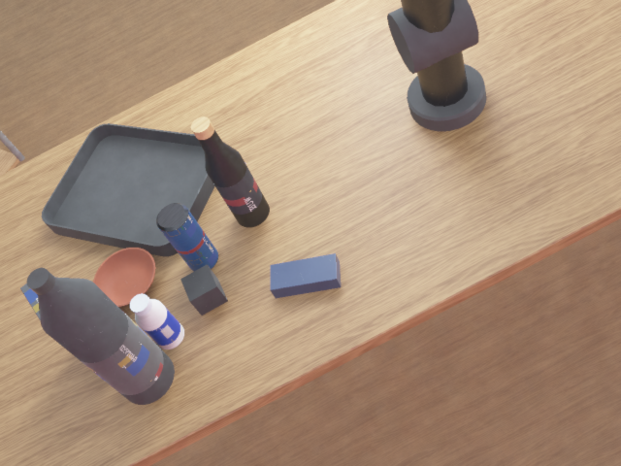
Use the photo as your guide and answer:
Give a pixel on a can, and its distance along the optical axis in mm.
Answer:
(186, 236), 1225 mm

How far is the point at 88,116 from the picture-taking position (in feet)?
8.68

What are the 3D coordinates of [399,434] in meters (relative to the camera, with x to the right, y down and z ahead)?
(0.196, 0.445, 1.762)

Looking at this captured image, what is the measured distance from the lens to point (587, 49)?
4.404ft

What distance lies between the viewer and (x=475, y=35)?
1.20 meters

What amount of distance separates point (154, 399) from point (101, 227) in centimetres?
37.2

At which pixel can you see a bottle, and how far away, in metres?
(102, 336), 1.048 metres

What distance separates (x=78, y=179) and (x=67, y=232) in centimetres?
13.5

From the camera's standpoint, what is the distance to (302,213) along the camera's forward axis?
1.32 metres

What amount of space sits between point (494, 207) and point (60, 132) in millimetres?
1825

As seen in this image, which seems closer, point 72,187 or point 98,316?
point 98,316

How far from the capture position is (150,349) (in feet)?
3.79

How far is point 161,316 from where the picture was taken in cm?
118.9

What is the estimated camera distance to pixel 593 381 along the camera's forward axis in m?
1.71

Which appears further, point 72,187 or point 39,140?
point 39,140

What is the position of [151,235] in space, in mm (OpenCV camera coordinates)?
(-275, 4, 1382)

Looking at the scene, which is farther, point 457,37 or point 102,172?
point 102,172

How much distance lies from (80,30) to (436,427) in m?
2.00

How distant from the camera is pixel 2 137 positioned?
252.4cm
